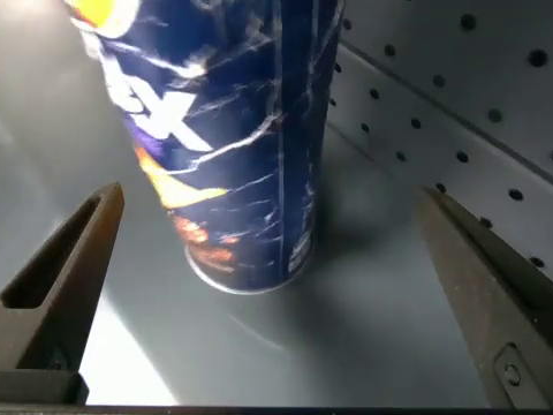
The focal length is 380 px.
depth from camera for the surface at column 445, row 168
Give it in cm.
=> 20.0cm
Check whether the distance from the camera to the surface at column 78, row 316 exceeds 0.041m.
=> yes
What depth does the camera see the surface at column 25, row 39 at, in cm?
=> 29.8cm
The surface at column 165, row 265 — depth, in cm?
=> 20.2cm
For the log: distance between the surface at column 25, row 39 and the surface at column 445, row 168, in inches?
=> 13.2in
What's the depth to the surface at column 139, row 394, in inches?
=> 6.7in
